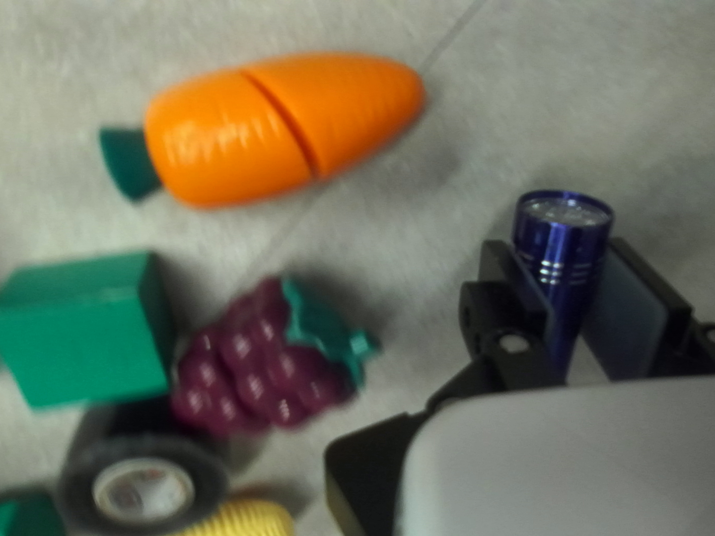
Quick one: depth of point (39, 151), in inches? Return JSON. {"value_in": 5.6}
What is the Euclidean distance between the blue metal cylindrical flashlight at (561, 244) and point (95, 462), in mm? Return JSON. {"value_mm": 155}
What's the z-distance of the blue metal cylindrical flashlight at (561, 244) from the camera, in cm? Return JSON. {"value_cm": 13.9}
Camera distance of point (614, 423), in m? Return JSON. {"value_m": 0.076}
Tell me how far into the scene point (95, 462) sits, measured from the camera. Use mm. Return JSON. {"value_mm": 170}
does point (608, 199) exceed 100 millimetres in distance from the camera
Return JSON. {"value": true}
